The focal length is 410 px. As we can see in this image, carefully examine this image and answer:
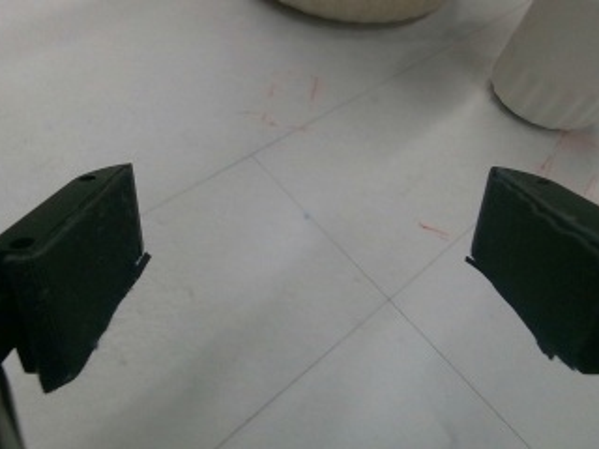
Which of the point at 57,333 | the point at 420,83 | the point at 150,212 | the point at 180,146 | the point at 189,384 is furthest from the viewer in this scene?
the point at 420,83

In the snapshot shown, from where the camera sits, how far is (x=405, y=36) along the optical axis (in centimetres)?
26.1

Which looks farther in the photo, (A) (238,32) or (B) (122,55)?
(A) (238,32)

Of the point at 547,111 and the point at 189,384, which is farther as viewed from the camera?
the point at 547,111

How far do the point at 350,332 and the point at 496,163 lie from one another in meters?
0.12

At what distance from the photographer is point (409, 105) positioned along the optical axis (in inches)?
8.96

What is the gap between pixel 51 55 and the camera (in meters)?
0.22

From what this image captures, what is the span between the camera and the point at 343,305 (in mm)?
161

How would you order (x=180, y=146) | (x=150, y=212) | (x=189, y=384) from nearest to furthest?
(x=189, y=384)
(x=150, y=212)
(x=180, y=146)

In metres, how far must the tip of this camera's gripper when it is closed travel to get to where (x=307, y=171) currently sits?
0.09

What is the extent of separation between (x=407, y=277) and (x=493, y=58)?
171 millimetres

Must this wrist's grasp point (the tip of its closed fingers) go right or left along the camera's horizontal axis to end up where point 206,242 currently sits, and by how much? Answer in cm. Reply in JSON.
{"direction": "left", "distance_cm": 3.8}

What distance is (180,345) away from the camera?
0.14 meters

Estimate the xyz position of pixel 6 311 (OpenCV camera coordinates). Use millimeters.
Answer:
(-48, 14, 64)

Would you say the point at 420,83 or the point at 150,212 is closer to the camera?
the point at 150,212

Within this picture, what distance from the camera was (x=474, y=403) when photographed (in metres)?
0.15

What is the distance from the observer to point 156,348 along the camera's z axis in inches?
5.62

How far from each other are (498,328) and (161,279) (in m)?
0.13

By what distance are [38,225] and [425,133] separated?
7.58 inches

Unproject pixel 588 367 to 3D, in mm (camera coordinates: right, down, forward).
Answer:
(51, 25, 73)

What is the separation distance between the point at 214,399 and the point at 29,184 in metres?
0.12

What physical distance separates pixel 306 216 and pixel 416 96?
0.350ft

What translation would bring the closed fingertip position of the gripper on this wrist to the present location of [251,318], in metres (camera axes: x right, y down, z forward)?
(-0.018, 0.040, 0.045)

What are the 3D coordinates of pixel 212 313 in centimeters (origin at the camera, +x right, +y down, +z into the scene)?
(-3.3, 3.4, 15.2)

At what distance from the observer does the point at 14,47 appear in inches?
8.52

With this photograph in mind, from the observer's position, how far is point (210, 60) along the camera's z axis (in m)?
0.23

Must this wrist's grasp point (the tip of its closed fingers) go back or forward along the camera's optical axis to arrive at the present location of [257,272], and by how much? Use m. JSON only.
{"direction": "forward", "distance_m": 0.056}
